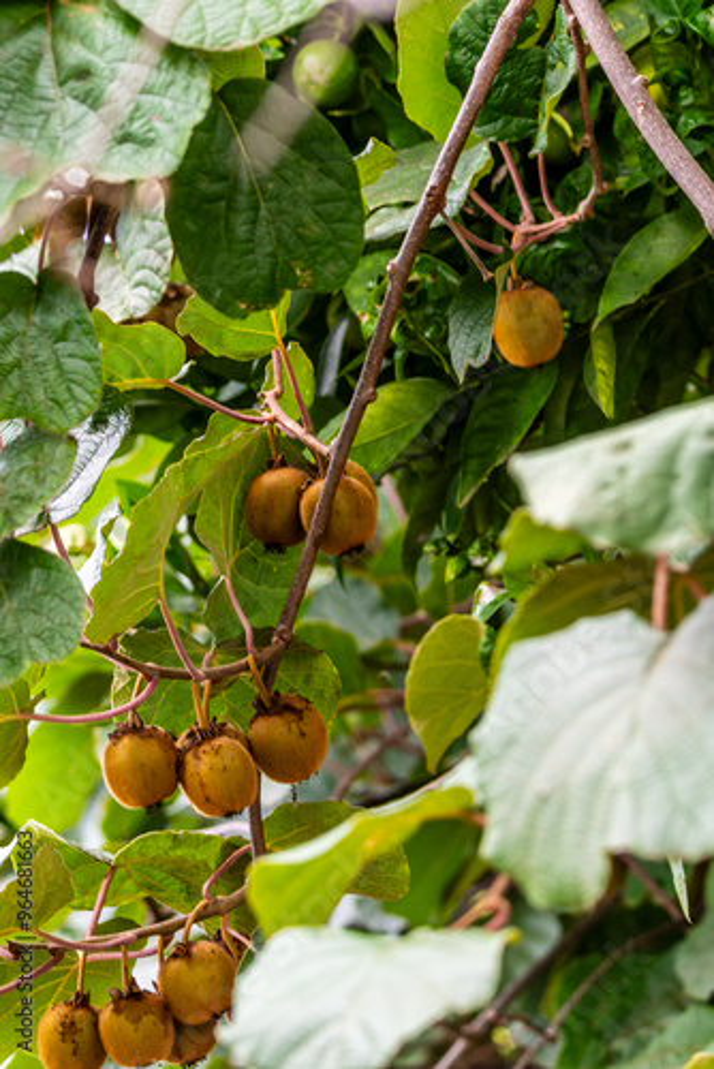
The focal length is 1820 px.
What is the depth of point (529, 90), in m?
1.190
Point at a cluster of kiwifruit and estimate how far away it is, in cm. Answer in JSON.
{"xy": [216, 757], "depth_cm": 102.1}
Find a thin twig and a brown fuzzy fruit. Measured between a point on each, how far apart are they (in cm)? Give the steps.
Thin twig: pixel (214, 405), depth ≈ 112.9 cm
Brown fuzzy fruit: pixel (287, 738), depth ≈ 104.2 cm
Gap across the image ≈ 20.3 cm
Depth gap = 112.9 - 104.2 = 8.7 cm
Distance = √(gap across the image² + depth gap²) = √(20.3² + 8.7²) = 22.1 cm
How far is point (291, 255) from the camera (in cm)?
102.3
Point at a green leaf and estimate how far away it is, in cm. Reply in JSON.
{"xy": [266, 199], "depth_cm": 101.7}
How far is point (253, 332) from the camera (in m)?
1.171
